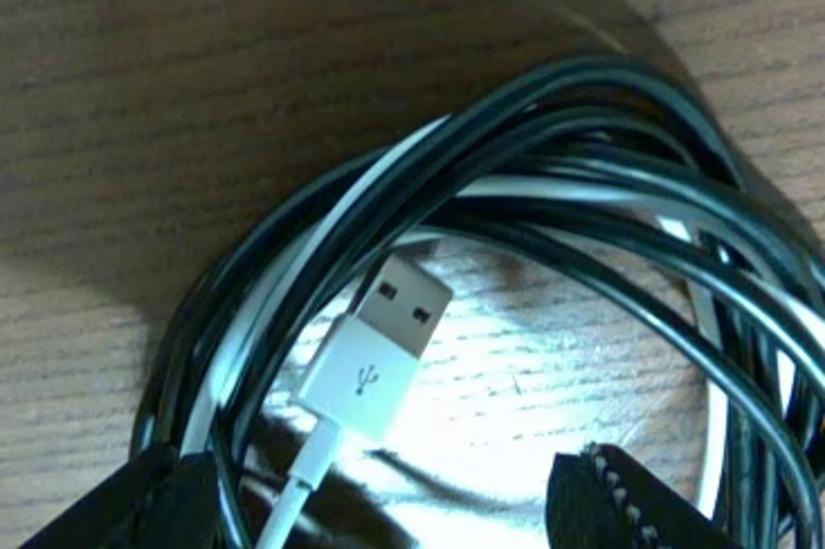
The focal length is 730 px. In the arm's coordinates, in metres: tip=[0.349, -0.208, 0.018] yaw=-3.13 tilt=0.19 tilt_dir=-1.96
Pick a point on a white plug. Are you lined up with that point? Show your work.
White plug: at (385, 331)
Going straight down, the gripper lands at: (375, 470)
Error right in the picture ≈ 0.001 m
Error up in the picture ≈ 0.018 m
Picture right, in the arm's axes = (cos(yaw), sin(yaw)) = (cos(-3.13), sin(-3.13)) = (-1.000, -0.012)
Picture up, in the arm's axes = (-sin(yaw), cos(yaw)) = (0.012, -1.000)
Move = error right × picture right + error up × picture up = 0.001 × (-1.000, -0.012) + 0.018 × (0.012, -1.000) = (-0.001, -0.018) m
Target = tip + move = (0.349, -0.208) + (-0.001, -0.018) = (0.348, -0.226) m
Distance to move = √((-0.001)² + (-0.018)²) = 0.018 m
Lined up (within 0.02 m)? 0.018 < 0.02, so yes
